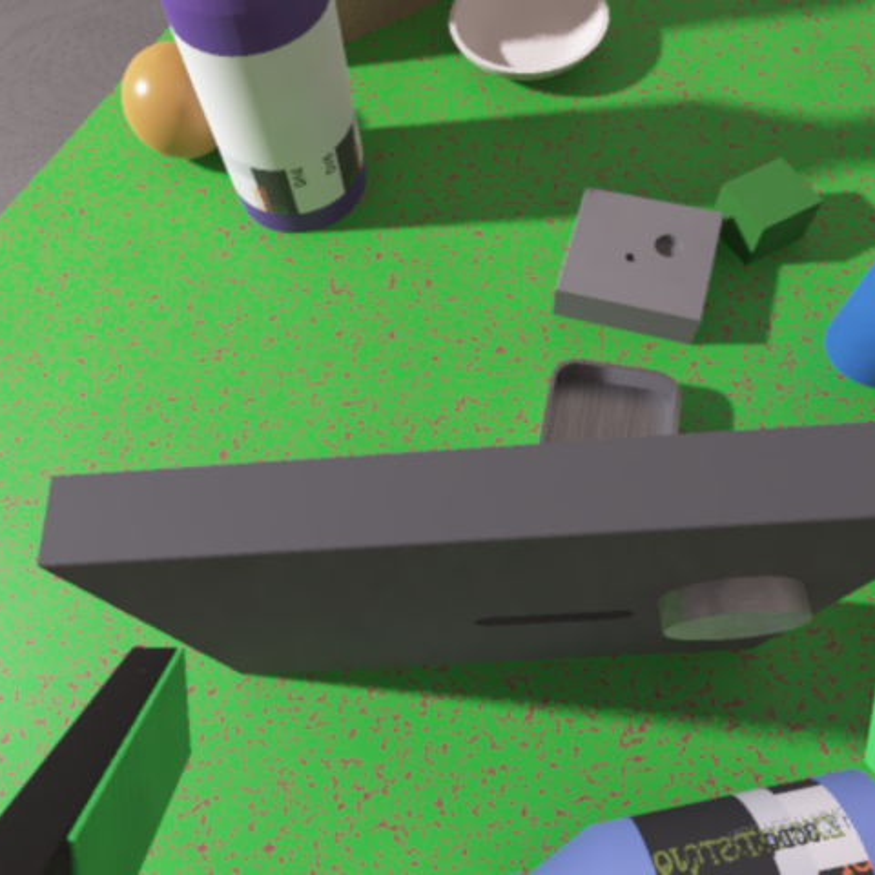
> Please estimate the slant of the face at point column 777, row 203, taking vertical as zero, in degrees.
90
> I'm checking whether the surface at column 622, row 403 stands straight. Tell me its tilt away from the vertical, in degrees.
90
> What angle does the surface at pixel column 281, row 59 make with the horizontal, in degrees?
90
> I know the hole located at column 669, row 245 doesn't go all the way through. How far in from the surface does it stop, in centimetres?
0.5
